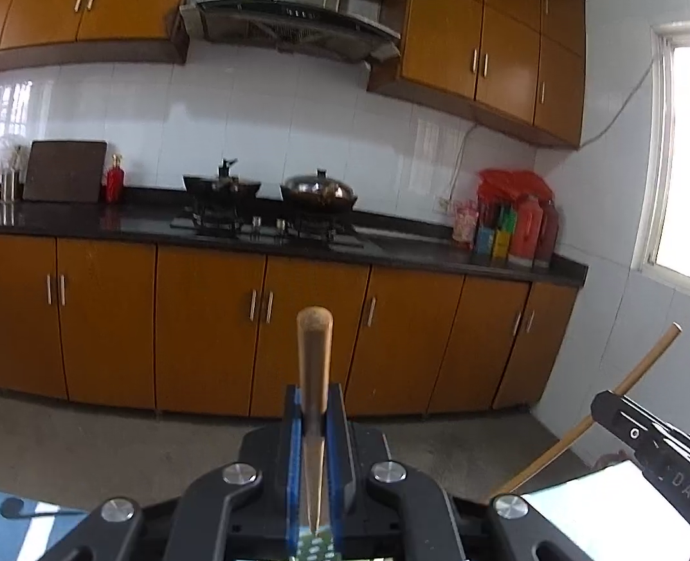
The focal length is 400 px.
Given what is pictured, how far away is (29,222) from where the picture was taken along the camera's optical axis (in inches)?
42.73

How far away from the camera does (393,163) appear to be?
6.352ft

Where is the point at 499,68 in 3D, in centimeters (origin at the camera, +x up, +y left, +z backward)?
(99.0, -73.5, -155.7)

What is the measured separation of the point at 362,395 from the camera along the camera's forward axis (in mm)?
1600

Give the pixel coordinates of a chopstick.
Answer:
(315, 370)

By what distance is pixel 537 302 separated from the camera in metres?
1.71

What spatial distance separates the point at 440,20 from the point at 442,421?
1.85 meters

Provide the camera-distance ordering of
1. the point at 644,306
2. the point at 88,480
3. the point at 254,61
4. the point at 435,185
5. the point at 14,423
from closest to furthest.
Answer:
1. the point at 88,480
2. the point at 14,423
3. the point at 644,306
4. the point at 254,61
5. the point at 435,185

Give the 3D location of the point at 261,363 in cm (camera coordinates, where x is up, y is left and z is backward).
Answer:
(-30.8, 31.0, -143.0)

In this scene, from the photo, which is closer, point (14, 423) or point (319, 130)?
point (14, 423)

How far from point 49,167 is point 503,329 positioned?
87.88 inches

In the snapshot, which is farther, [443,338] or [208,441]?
[443,338]

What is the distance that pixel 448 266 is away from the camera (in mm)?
1525

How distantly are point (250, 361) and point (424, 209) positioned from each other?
3.945 feet

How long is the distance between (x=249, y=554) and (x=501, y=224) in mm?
2167

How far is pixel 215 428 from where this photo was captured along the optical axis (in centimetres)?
144.3

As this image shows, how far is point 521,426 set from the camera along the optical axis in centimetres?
184.4

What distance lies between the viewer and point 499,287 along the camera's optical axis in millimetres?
1619
